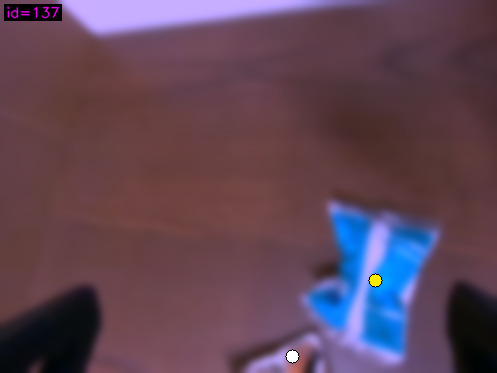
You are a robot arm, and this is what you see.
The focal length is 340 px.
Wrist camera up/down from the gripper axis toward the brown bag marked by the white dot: down
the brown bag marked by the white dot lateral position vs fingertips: 3.8 cm to the right
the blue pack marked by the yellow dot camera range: 33.7 cm
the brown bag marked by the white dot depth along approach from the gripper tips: 18.3 cm
